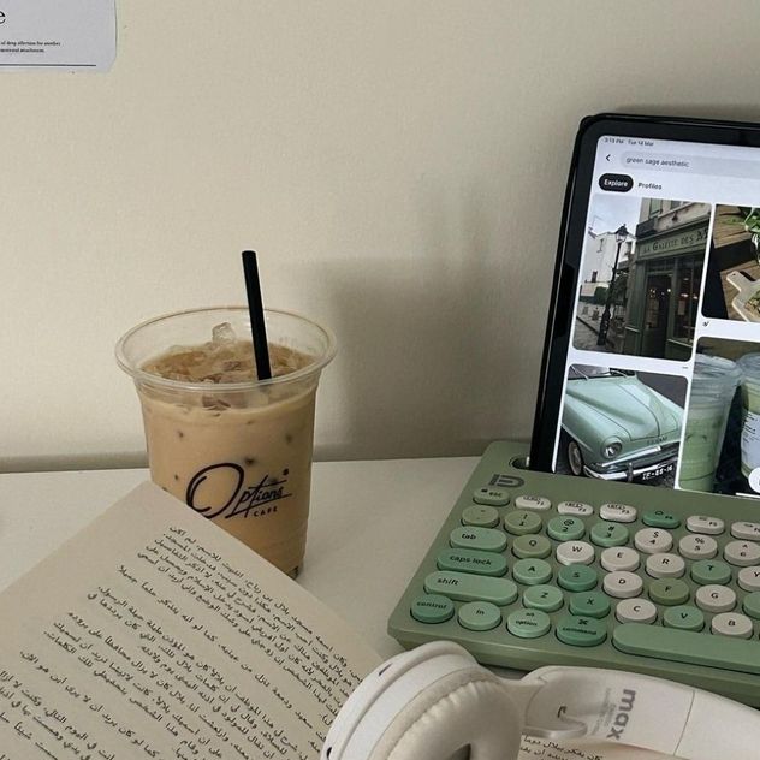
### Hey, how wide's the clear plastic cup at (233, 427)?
4 inches

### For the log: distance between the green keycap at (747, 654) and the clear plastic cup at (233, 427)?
9 inches

